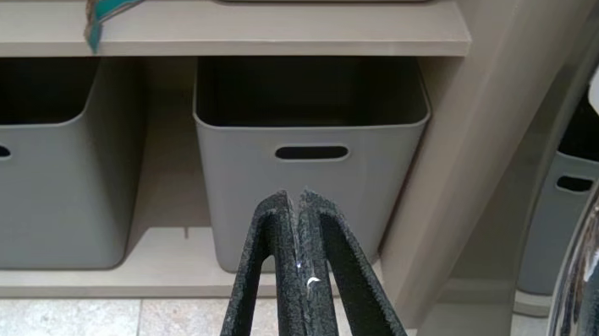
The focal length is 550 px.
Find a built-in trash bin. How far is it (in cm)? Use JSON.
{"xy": [279, 97], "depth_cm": 84.7}
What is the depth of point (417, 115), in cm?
61.9
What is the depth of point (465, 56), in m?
0.502
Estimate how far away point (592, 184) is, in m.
0.316
